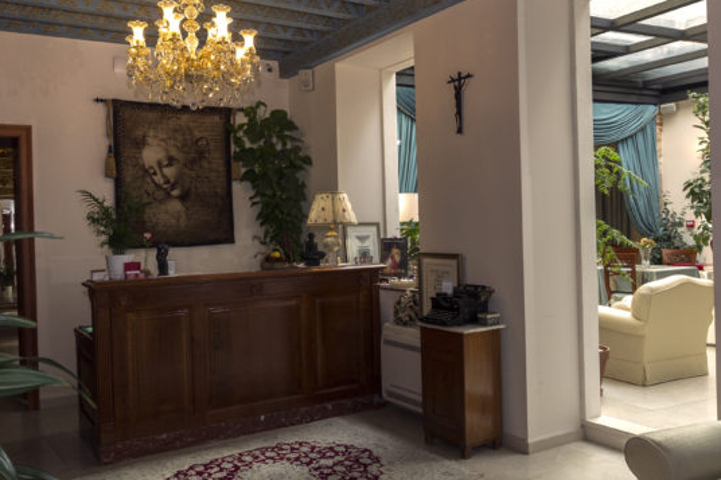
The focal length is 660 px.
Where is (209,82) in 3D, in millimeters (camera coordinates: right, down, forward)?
(-987, -1026, 4202)

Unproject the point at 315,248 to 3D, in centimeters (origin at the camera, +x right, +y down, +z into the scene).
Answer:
(-38, 6, 546)

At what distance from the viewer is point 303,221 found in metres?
6.55

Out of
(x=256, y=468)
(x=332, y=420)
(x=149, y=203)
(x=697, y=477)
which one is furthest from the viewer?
(x=149, y=203)

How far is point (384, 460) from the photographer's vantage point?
410cm

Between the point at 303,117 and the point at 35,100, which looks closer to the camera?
the point at 35,100

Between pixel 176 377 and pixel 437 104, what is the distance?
2.63 m

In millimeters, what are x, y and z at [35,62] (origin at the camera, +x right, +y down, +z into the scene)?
(-2811, -1538, 5531)

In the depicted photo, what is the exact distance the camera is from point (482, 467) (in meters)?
3.98

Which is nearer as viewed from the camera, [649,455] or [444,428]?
[649,455]

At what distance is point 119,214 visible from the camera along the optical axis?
577cm

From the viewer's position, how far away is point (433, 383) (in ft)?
14.2

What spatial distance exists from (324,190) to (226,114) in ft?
4.02

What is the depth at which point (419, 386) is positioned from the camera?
4.89 m

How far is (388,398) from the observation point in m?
5.22

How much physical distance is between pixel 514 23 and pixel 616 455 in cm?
274

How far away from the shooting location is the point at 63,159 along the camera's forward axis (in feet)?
18.6

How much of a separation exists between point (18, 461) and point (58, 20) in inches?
135

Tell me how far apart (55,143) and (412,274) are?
3296mm

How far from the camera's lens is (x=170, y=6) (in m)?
4.05

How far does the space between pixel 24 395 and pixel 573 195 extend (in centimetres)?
480

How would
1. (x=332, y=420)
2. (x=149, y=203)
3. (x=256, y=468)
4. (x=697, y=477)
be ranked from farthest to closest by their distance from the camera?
(x=149, y=203) > (x=332, y=420) > (x=256, y=468) > (x=697, y=477)

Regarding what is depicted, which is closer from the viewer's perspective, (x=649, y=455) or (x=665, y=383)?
(x=649, y=455)
